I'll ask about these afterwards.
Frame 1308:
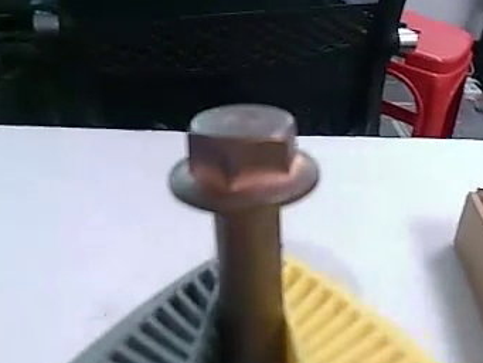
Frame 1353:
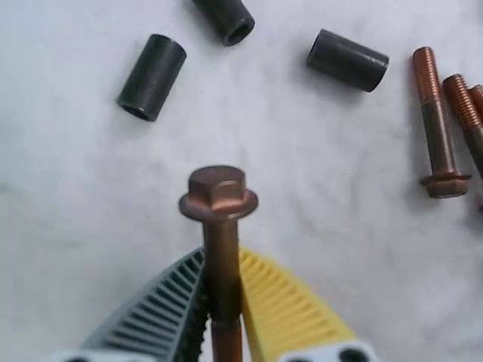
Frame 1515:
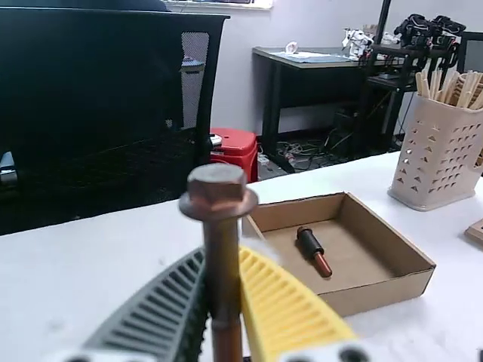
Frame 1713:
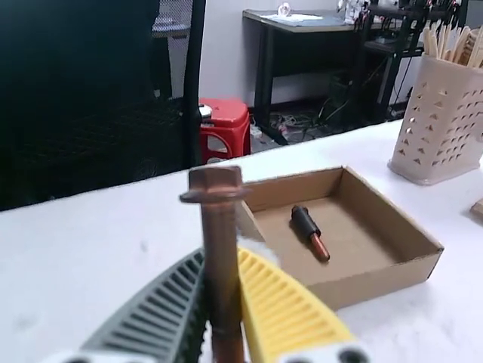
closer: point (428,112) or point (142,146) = point (428,112)
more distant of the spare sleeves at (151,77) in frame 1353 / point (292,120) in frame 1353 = point (292,120) in frame 1353
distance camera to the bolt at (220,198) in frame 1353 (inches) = 3.8
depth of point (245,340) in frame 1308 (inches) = 4.5
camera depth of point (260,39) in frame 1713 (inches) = 87.3
